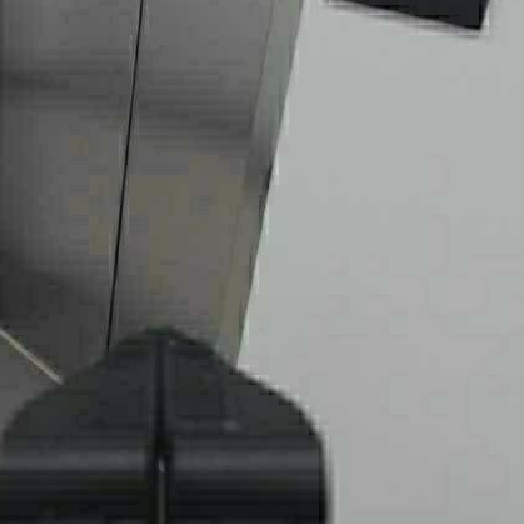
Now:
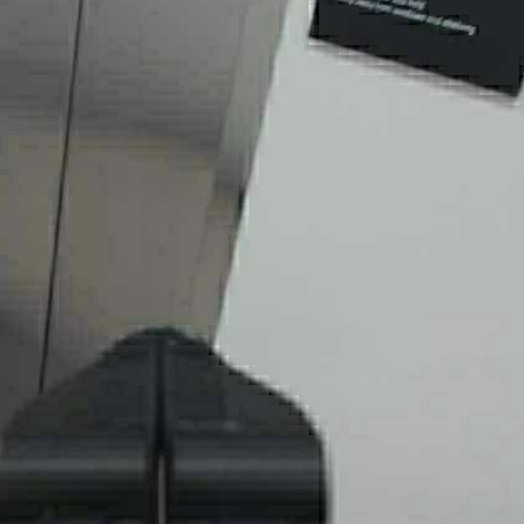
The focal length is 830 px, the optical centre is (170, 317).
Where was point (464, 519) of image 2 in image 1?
[452, 379]
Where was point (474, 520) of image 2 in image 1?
[459, 379]
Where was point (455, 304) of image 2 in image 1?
[440, 204]
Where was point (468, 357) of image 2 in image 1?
[450, 245]
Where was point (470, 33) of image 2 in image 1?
out of view
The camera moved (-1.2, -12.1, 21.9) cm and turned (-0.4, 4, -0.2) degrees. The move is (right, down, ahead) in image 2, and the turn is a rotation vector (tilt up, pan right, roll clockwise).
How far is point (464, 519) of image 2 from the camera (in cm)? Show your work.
Match in image 1: (452, 379)
Lens distortion: small
With the camera's turn undone = (452, 379) rotated by (0.4, -4, 0.2) degrees = (388, 373)
Disparity in y = 373 − 519 = -146 px
Pixels from centre = 373 − 317 = 56 px
Depth = (focal length × move down − pixels from centre × move ahead) / disparity = (830 × (-12.1) − 56 × 21.9) / (-146) = (-10043 − 1226.4) / (-146) = -11269.4 / (-146) = 77.2 cm
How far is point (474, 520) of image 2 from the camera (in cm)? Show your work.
Match in image 1: (459, 379)
Lens distortion: small
With the camera's turn undone = (459, 379) rotated by (0.4, -4, 0.2) degrees = (395, 373)
Disparity in y = 373 − 520 = -147 px
Pixels from centre = 373 − 317 = 56 px
Depth = (focal length × move down − pixels from centre × move ahead) / disparity = (830 × (-12.1) − 56 × 21.9) / (-147) = (-10043 − 1226.4) / (-147) = -11269.4 / (-147) = 76.7 cm
